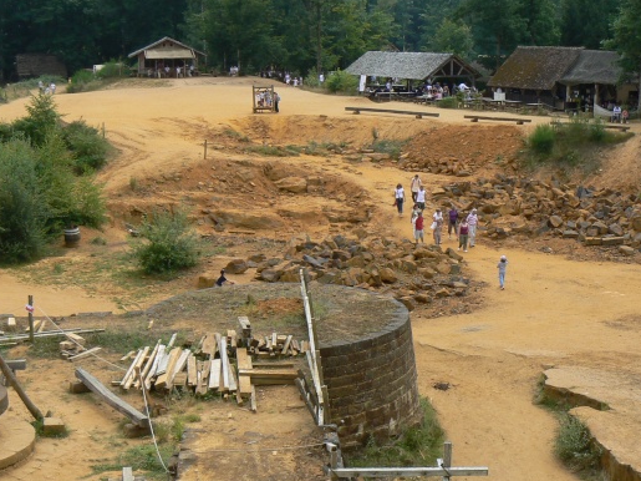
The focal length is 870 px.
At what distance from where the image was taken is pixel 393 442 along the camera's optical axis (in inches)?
585

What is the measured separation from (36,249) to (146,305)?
5.79 metres

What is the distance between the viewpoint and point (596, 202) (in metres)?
30.8

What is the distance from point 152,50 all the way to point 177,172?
28.5 metres

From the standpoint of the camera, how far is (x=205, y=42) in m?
63.1

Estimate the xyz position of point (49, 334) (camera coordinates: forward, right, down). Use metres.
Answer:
(16.41, -4.98, 1.71)

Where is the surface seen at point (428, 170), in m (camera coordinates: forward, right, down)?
(37.30, 4.67, -3.03)

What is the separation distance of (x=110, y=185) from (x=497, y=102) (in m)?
22.3

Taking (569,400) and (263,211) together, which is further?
(263,211)

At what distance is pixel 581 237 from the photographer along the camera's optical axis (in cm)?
2799

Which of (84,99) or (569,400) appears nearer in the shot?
(569,400)

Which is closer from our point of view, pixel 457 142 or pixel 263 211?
pixel 263 211

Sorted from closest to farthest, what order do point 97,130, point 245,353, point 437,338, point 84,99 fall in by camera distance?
point 245,353 < point 437,338 < point 97,130 < point 84,99

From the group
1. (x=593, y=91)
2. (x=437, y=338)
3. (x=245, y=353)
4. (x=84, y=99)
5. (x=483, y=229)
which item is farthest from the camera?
(x=84, y=99)

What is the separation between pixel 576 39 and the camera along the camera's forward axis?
51.7m

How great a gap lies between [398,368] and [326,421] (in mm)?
2085

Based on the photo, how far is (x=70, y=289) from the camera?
74.3 feet

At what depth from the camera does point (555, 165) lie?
35.5 m

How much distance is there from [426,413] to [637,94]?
99.3ft

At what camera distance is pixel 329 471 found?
9.88m

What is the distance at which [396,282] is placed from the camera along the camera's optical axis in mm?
23427

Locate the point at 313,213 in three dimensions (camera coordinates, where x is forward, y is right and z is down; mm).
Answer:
(31465, -264, -970)

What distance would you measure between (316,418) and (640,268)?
1646 centimetres
